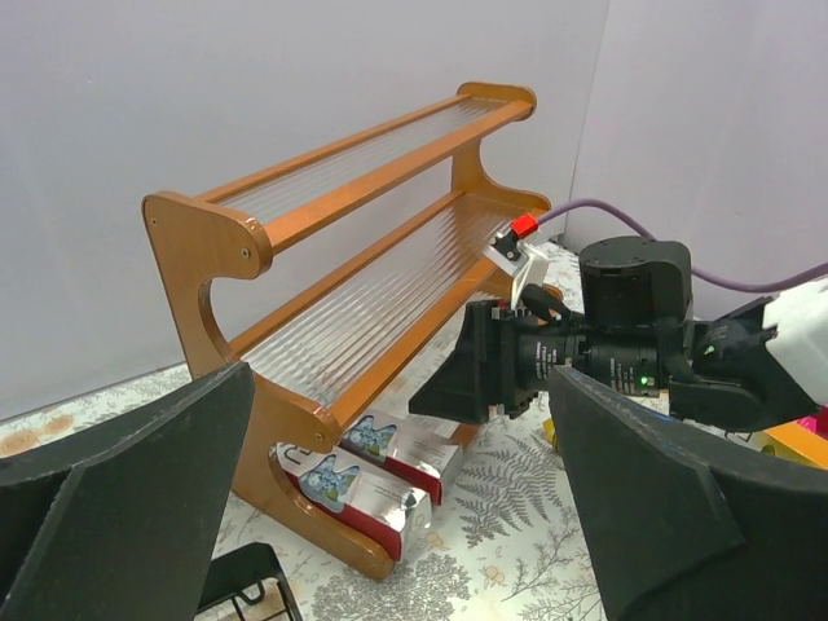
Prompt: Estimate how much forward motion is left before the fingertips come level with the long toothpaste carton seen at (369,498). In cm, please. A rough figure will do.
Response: 7 centimeters

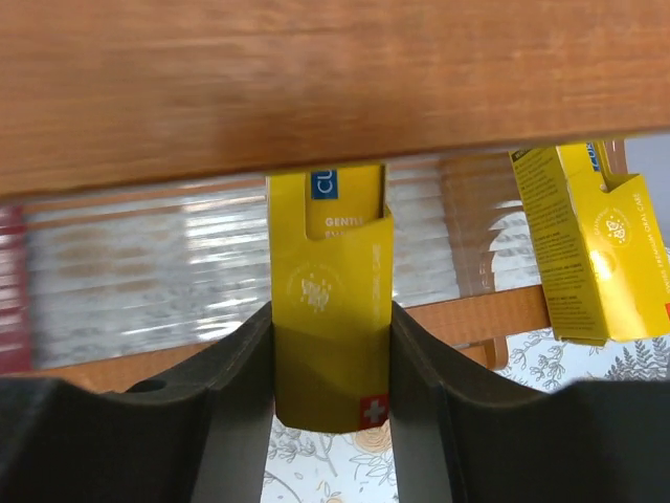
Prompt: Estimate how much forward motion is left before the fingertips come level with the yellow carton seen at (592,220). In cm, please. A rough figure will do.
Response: 3 centimeters

